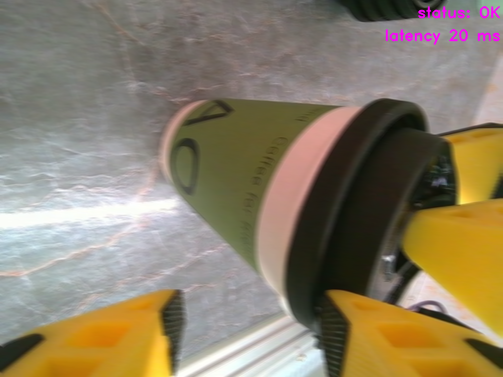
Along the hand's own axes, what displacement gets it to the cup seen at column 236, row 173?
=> Left by 0.5 centimetres / up by 2.9 centimetres / forward by 3.1 centimetres
